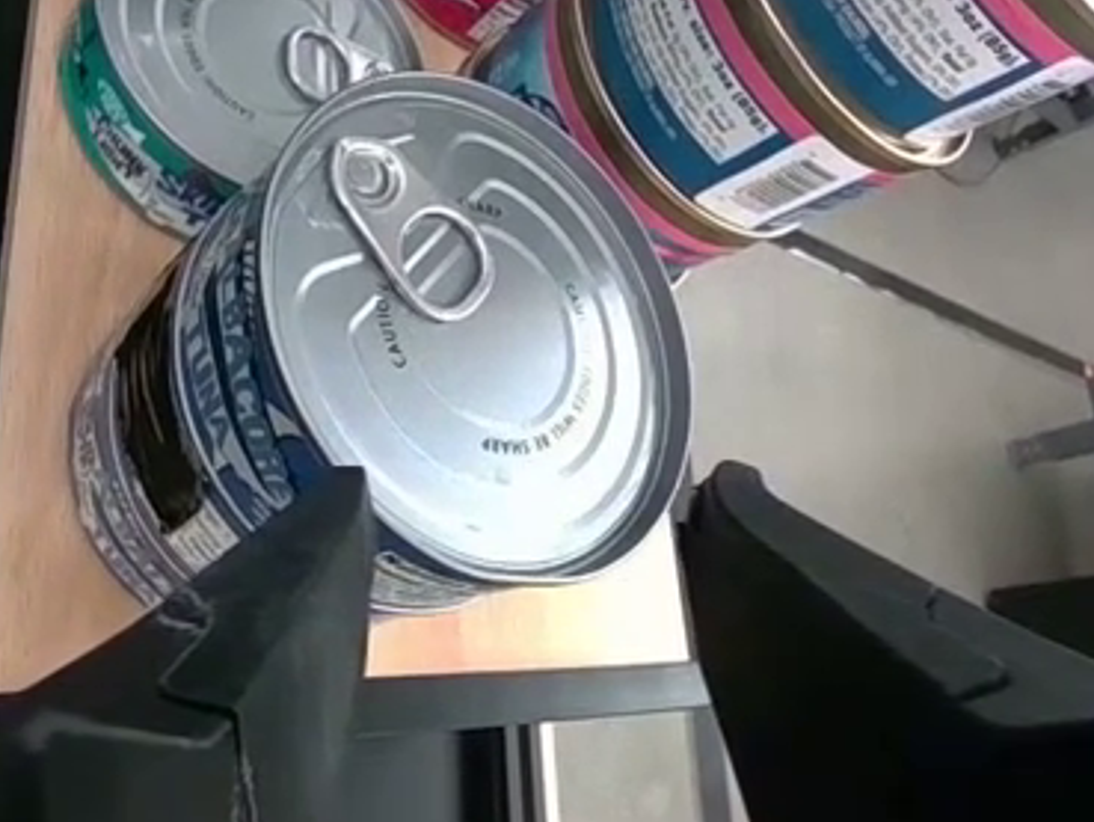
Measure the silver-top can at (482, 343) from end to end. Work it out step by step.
Physical span ≈ 8.4 cm
Edges: (323, 111), (624, 551)
Span in the image = √((624 - 323)² + (551 - 111)²) = 533 px
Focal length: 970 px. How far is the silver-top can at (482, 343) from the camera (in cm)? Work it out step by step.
Depth = focal length × physical span / span in the image = 970 × 8.4 / 533 = 15.3 cm
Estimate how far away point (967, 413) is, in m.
2.525
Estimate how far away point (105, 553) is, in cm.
19.2
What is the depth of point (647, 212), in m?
0.220
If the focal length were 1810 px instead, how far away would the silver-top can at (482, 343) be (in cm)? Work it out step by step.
Depth = focal length × physical span / span in the image = 1810 × 8.4 / 533 = 28.5 cm
